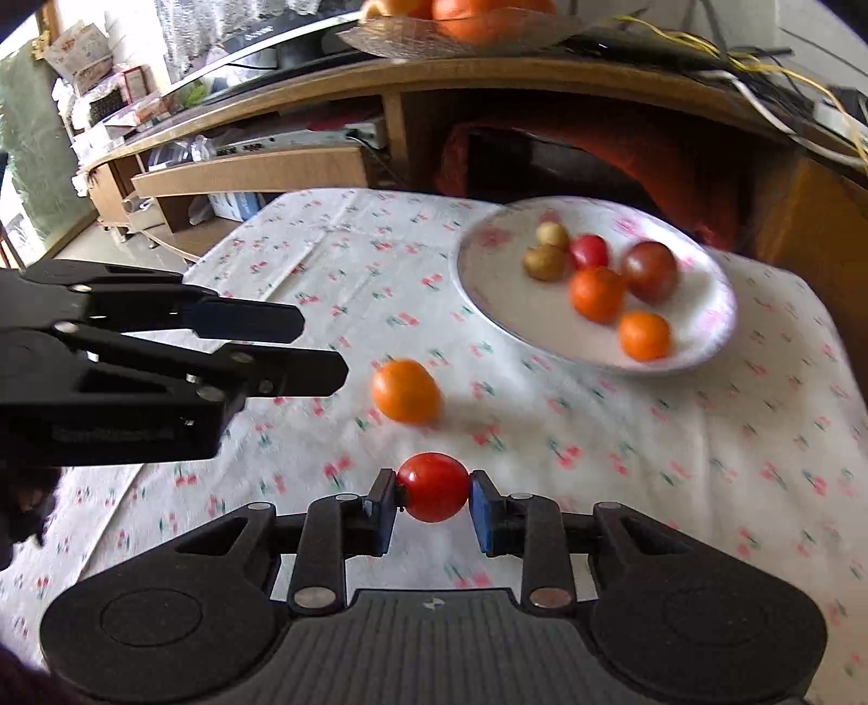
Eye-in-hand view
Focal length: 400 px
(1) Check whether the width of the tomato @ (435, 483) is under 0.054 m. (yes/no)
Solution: yes
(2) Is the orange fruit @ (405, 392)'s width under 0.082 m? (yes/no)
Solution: yes
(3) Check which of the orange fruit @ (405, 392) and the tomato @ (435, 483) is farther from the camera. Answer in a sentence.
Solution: The orange fruit is farther.
